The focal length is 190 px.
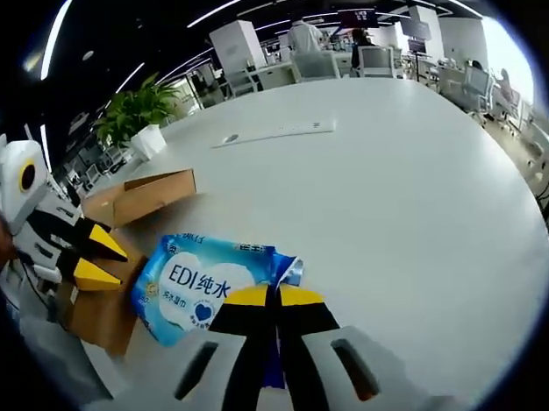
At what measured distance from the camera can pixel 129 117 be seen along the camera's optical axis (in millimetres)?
461

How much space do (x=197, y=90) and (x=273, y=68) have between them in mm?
4045

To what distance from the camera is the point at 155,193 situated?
0.687ft

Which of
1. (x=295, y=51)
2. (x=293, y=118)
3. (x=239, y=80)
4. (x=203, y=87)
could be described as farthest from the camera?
(x=203, y=87)

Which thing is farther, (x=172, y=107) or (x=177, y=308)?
(x=172, y=107)

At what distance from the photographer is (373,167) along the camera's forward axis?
0.748ft

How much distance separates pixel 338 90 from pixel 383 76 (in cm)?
177.2

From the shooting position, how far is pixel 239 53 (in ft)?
12.529

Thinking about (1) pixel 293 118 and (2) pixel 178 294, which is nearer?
(2) pixel 178 294

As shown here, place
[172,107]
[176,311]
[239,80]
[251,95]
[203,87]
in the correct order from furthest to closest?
[203,87]
[239,80]
[251,95]
[172,107]
[176,311]

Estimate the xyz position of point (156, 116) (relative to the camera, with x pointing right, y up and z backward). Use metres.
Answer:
(-0.452, 0.340, -0.546)

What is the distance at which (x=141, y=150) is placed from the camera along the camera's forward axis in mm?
585

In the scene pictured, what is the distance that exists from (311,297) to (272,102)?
66.7 centimetres

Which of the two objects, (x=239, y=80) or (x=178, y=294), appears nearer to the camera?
(x=178, y=294)

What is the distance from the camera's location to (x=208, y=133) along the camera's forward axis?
1.792ft

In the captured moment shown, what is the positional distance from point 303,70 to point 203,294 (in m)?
2.055

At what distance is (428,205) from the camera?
160 mm

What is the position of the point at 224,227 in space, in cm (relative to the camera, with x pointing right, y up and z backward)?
(-6.5, -2.8, -23.2)

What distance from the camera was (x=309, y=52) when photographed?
1.695 metres

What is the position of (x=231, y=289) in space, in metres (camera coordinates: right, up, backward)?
(-0.033, -0.067, -0.133)

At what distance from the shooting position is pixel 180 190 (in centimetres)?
25.4

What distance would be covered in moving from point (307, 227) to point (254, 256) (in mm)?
74
